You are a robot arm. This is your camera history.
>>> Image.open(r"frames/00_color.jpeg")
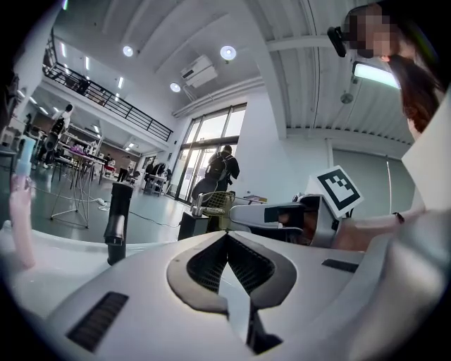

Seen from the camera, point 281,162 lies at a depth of 2.24m.
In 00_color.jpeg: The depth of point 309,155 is 1.95m.
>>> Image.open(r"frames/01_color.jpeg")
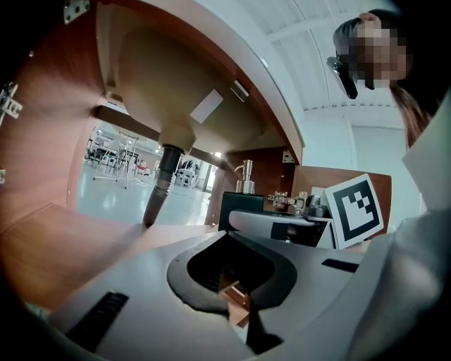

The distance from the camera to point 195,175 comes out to 5.26m.
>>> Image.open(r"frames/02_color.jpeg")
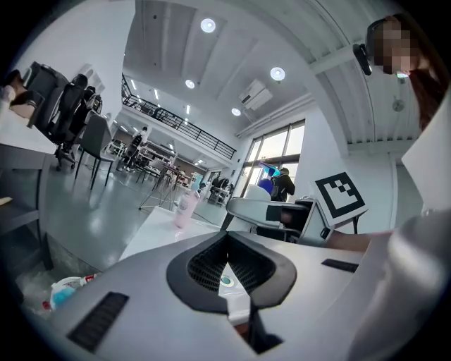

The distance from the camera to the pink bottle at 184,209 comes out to 0.34m.
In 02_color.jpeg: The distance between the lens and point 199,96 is 5.55m.
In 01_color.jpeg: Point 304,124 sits 2.05m from the camera.
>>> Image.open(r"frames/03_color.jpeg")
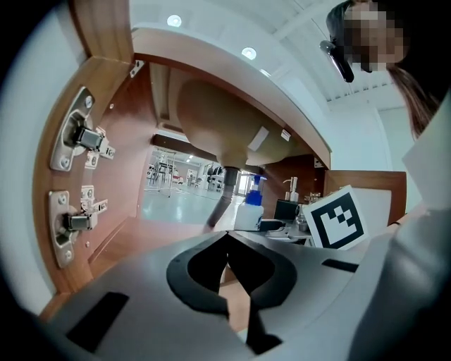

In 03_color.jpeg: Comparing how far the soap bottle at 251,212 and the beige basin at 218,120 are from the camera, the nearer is the soap bottle.
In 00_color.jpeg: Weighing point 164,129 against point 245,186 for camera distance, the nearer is point 245,186.
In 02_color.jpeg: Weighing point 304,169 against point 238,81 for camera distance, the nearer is point 304,169.
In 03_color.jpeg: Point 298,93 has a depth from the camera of 0.17m.
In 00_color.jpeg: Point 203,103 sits 4.36m from the camera.
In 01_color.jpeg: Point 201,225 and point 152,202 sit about 0.18m from each other.
